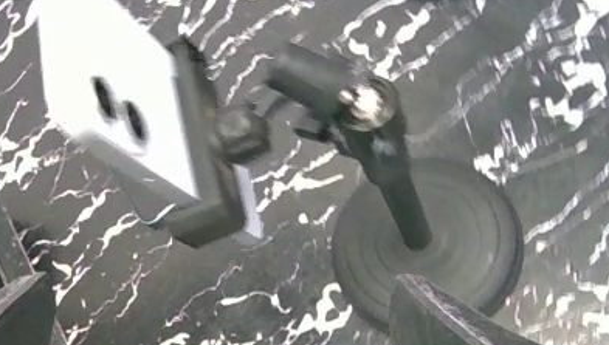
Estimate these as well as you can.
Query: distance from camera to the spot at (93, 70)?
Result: 20.4 centimeters.
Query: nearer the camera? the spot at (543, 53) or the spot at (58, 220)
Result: The spot at (543, 53).
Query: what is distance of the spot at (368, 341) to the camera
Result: 40.8 centimeters.
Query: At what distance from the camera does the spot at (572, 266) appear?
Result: 38.7 centimeters.
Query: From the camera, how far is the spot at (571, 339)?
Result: 37.2 centimeters.
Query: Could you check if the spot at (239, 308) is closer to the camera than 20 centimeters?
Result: No.
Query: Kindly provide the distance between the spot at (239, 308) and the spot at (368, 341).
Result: 9.1 centimeters.
